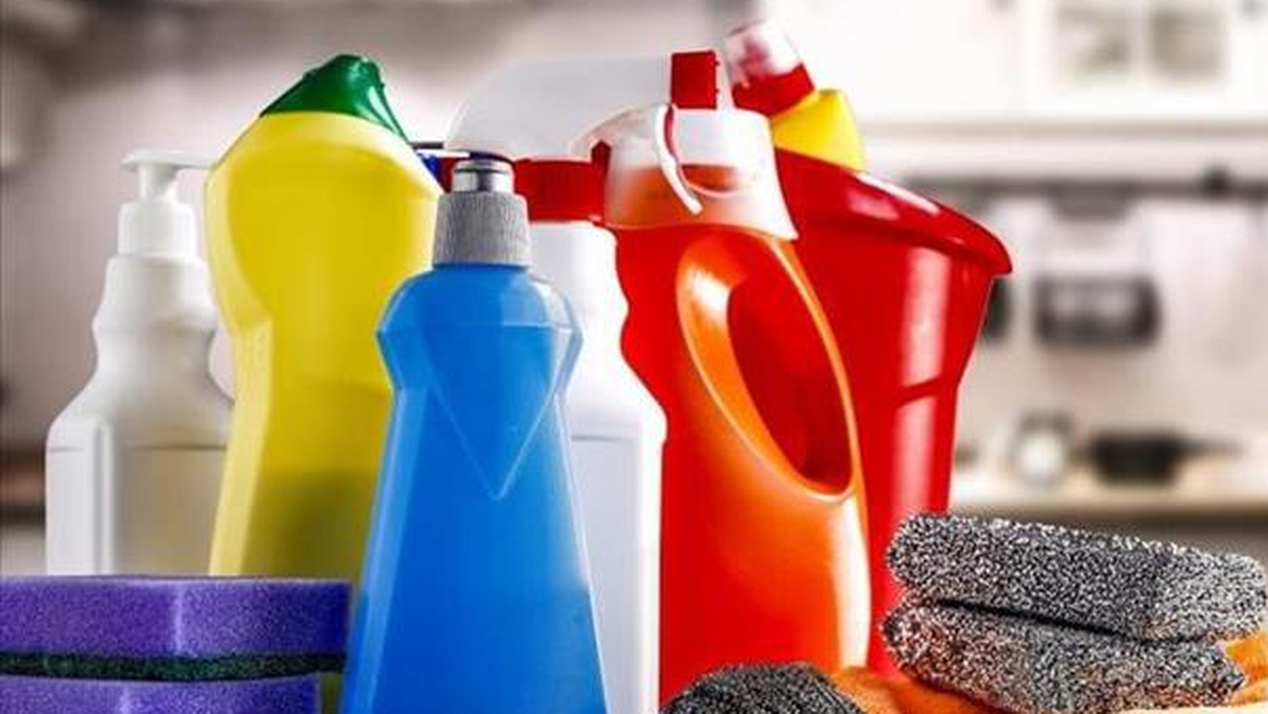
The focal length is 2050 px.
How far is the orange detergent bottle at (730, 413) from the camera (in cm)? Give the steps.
Endpoints: (697, 51), (771, 662)
Physical size ≈ 23.3 cm
Size in the image = sqrt((771 - 697)^2 + (662 - 51)^2) = 615 px
Distance from the camera = focal length * physical size / size in the image = 2050 * 23.3 / 615 = 77.7 cm
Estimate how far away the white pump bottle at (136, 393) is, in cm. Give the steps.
Endpoints: (139, 153), (136, 574)
Physical size ≈ 15.2 cm
Size in the image = sqrt((139 - 136)^2 + (574 - 153)^2) = 421 px
Distance from the camera = focal length * physical size / size in the image = 2050 * 15.2 / 421 = 74.0 cm
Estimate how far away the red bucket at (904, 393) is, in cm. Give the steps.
Endpoints: (787, 150), (882, 664)
Physical size ≈ 22.2 cm
Size in the image = sqrt((882 - 787)^2 + (664 - 150)^2) = 523 px
Distance from the camera = focal length * physical size / size in the image = 2050 * 22.2 / 523 = 87.0 cm
